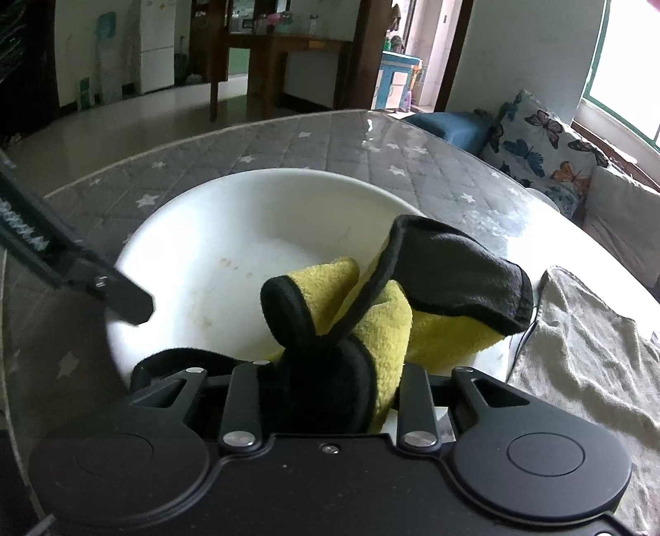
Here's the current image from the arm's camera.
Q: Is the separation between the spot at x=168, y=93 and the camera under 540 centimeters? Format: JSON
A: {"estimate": true}
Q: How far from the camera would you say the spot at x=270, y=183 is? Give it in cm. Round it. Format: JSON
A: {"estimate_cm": 25}
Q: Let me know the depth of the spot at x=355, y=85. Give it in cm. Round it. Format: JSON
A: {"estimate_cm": 197}
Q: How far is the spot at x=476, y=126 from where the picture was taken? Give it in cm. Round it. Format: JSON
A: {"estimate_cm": 124}
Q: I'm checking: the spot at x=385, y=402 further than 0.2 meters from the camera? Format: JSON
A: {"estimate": false}
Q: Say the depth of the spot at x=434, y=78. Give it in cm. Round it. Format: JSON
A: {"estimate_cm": 307}
